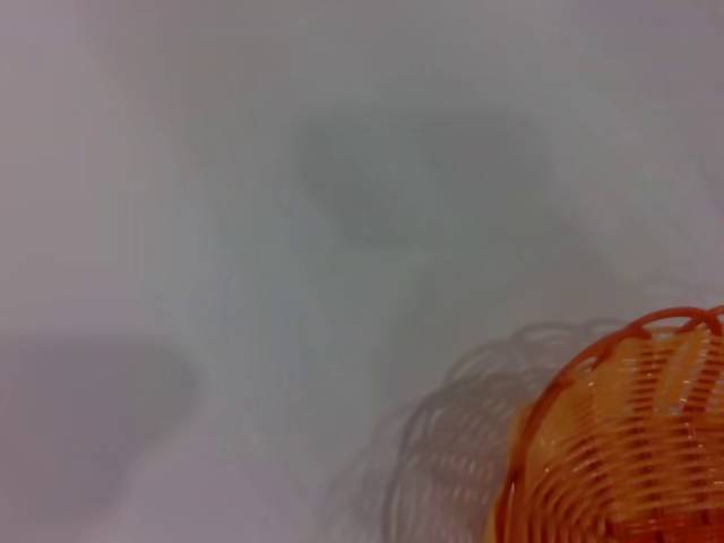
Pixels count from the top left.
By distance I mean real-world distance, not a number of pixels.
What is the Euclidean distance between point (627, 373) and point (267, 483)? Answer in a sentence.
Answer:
It's about 12.2 centimetres.
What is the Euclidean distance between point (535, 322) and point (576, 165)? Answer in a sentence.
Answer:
It's about 8.0 centimetres.
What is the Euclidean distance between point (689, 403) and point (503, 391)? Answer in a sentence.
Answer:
It's about 6.5 centimetres.
